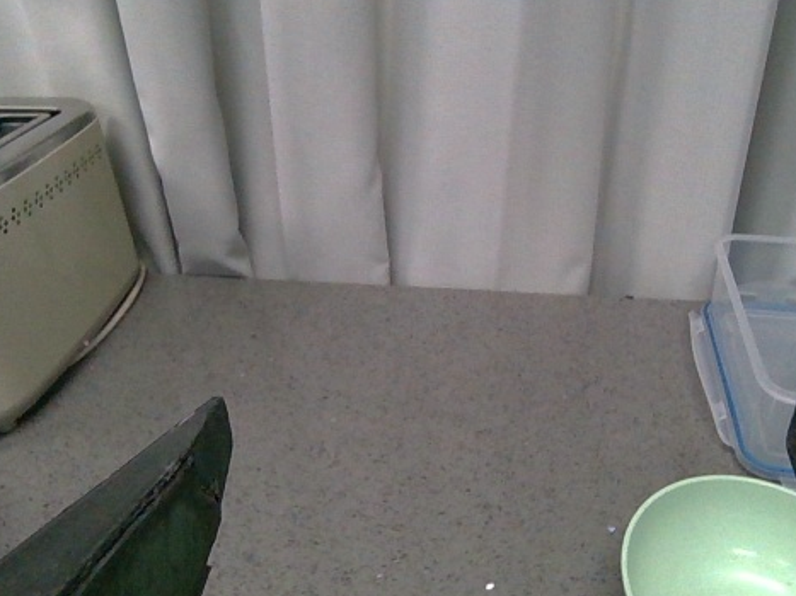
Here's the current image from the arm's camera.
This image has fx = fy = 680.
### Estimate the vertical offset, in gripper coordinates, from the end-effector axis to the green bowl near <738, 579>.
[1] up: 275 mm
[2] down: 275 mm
2

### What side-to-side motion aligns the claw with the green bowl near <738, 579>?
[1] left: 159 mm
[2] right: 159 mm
2

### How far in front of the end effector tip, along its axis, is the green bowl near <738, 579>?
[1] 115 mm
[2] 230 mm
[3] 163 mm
3

